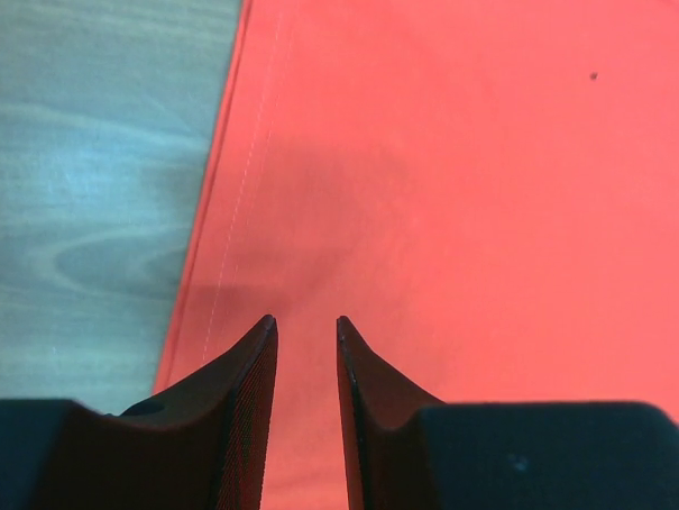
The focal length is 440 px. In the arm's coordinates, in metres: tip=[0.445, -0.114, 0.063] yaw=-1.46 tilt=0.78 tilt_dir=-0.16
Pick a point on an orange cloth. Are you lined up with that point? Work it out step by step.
Orange cloth: pixel (446, 172)
Spot straight below the gripper: (282, 300)
Offset right in the picture ~ 0.076 m
Offset up in the picture ~ 0.056 m
Picture right, in the arm's axes = (cos(yaw), sin(yaw)) = (cos(-1.46), sin(-1.46)) = (0.111, -0.994)
Picture up, in the arm's axes = (-sin(yaw), cos(yaw)) = (0.994, 0.111)
Move = offset right * picture right + offset up * picture up = 0.076 * (0.111, -0.994) + 0.056 * (0.994, 0.111) = (0.064, -0.069) m
Target = tip + move = (0.445, -0.114) + (0.064, -0.069) = (0.509, -0.183) m
Length of the move = sqrt(0.064**2 + (-0.069)**2) = 0.094 m
Lined up (within 0.02 m)? 0.094 >= 0.02, so no
